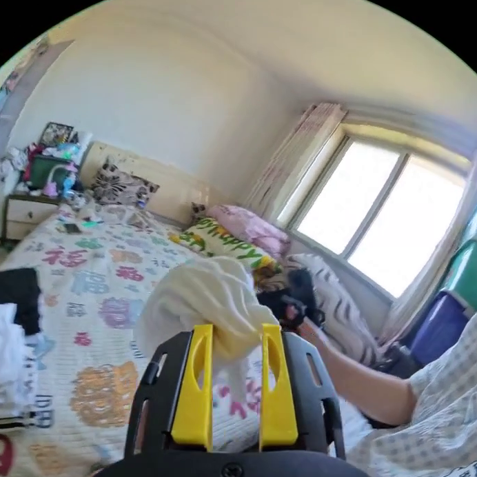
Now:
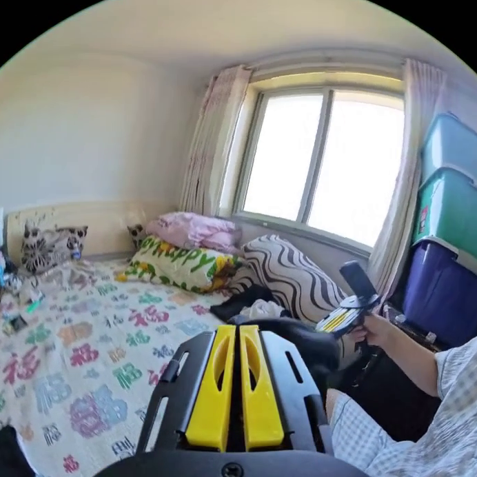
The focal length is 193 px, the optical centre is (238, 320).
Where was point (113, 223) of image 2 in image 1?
[181, 194]
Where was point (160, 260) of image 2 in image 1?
[213, 240]
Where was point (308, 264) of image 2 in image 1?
[340, 287]
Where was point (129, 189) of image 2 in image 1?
[206, 172]
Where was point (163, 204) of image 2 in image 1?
[227, 198]
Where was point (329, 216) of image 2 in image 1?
[371, 261]
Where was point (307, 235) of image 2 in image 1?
[345, 268]
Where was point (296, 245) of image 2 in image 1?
[334, 271]
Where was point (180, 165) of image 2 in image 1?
[256, 170]
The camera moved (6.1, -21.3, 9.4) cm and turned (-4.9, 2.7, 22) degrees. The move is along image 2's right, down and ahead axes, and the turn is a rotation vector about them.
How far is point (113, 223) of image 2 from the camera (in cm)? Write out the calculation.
Match in image 1: (181, 194)
Lens distortion: too large to triangulate
Depth ≈ 168.2 cm
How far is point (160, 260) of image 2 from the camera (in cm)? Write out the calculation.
Match in image 1: (213, 240)
Lens distortion: too large to triangulate
Depth ≈ 146.4 cm
